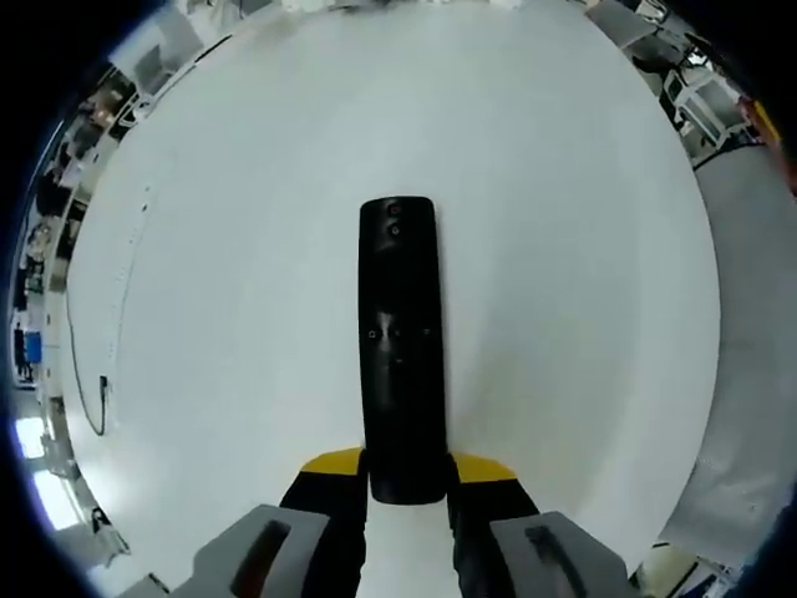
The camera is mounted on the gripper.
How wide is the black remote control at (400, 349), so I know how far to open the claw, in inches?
1.4 in

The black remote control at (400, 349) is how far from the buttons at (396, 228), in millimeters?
52 mm

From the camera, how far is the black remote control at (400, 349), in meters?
0.107 m

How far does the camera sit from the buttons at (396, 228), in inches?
4.3 in

